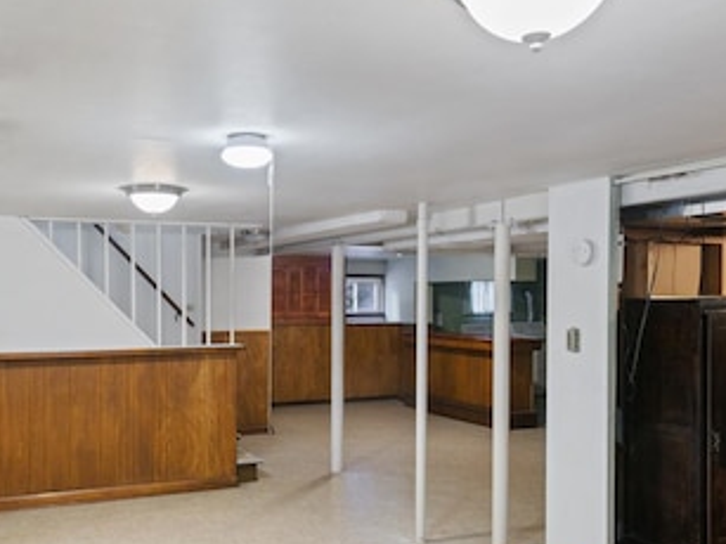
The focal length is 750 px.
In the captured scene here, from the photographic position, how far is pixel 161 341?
20.0 ft

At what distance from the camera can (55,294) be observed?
5.52 m

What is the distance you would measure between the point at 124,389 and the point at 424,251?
8.38 feet

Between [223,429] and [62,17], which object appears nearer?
[62,17]

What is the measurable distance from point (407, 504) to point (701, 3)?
4.39 metres

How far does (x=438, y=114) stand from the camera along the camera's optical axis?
2610 millimetres

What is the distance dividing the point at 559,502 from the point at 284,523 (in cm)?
188

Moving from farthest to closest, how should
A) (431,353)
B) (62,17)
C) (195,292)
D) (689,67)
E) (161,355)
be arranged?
(431,353)
(195,292)
(161,355)
(689,67)
(62,17)

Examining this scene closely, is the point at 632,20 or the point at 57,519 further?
the point at 57,519

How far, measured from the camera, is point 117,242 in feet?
20.2

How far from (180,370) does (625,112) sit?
13.5 feet

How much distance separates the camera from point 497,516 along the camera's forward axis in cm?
442

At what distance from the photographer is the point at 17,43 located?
1824 mm

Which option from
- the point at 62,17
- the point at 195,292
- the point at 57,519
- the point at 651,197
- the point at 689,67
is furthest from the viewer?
the point at 195,292

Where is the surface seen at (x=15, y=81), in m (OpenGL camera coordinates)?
(-1.01, 0.55, -2.14)

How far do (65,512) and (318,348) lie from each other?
5565mm

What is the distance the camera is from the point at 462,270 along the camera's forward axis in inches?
433

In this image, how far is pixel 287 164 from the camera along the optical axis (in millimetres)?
3477

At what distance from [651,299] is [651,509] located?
1.08 meters

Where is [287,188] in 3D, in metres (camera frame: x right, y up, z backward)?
(-0.44, 0.46, -4.25)

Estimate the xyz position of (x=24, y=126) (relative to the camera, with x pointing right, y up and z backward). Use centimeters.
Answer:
(-124, 53, -270)

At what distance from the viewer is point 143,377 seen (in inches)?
220
